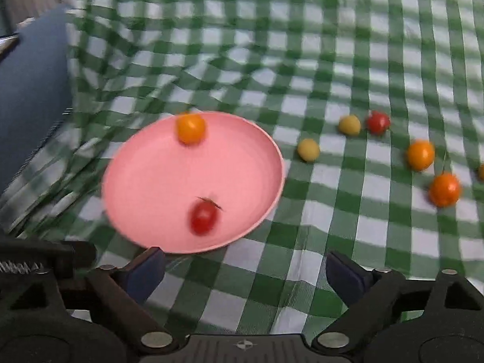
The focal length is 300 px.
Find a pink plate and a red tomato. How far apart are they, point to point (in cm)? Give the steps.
Pink plate: at (154, 180), depth ≈ 33.3 cm
Red tomato: at (203, 217), depth ≈ 27.8 cm
Difference across the image ≈ 7.4 cm
Depth difference = 33.3 - 27.8 = 5.5 cm
Total distance = sqrt(difference across the image^2 + depth difference^2) = sqrt(7.4^2 + 5.5^2) = 9.2 cm
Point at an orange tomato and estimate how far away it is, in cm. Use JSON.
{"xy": [444, 193], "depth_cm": 27.8}
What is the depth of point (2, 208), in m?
0.269
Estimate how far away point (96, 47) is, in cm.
41.5
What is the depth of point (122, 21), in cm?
46.0
